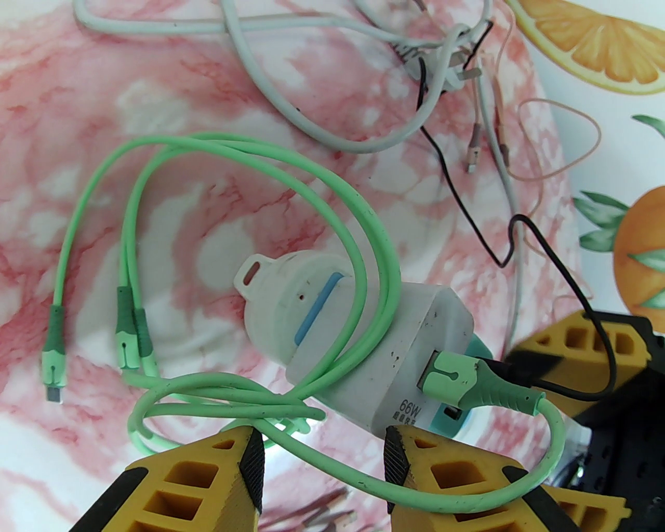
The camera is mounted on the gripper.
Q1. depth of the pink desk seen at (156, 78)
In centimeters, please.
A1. about 12.3 cm

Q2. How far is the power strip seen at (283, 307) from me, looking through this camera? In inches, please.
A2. about 4.9 in

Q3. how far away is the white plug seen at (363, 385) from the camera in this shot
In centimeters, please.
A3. about 9.5 cm

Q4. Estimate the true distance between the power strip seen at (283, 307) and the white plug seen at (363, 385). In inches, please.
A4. about 1.7 in

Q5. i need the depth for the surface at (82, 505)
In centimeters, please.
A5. about 10.1 cm

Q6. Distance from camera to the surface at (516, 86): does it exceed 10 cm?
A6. yep

